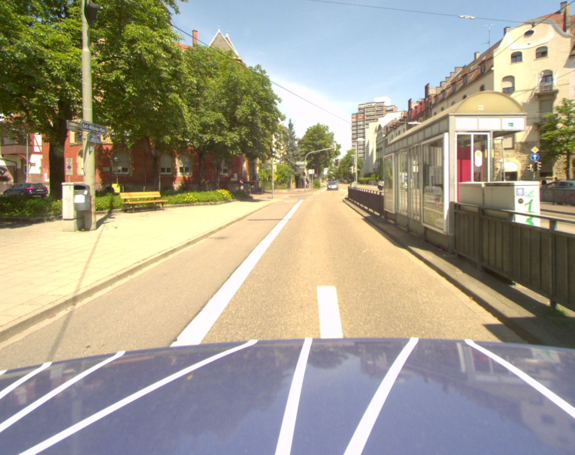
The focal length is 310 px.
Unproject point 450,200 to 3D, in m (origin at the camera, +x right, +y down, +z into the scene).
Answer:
(2.94, -0.49, 5.38)

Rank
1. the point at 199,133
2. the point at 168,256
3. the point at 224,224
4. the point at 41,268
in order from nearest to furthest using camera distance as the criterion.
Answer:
the point at 41,268 < the point at 168,256 < the point at 224,224 < the point at 199,133

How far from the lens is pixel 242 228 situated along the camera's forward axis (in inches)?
446

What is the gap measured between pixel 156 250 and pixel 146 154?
3028 centimetres

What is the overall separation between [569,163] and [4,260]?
1636 inches

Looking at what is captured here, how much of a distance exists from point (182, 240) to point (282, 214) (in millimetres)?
7297

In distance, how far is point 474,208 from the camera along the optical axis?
4711mm

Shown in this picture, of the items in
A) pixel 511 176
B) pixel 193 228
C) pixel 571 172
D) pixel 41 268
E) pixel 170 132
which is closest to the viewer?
pixel 41 268

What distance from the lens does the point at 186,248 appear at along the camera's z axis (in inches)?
313

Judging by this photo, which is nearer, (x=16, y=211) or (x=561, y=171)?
(x=16, y=211)

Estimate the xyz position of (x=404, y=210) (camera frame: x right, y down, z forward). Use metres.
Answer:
(3.24, -0.47, 8.39)

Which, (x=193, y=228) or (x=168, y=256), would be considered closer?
(x=168, y=256)

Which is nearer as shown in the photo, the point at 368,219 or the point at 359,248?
the point at 359,248

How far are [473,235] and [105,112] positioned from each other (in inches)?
715

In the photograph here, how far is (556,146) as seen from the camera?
29053 mm

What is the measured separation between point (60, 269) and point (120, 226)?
16.3ft

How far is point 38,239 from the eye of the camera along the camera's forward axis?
8.63 m

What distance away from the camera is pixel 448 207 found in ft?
17.8

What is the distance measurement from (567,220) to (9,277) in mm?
16362

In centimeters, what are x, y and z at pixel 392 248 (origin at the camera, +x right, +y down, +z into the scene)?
(254, 47, 741)

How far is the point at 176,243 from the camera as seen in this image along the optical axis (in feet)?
27.5

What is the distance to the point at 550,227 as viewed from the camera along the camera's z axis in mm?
9829

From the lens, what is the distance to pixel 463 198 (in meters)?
5.07
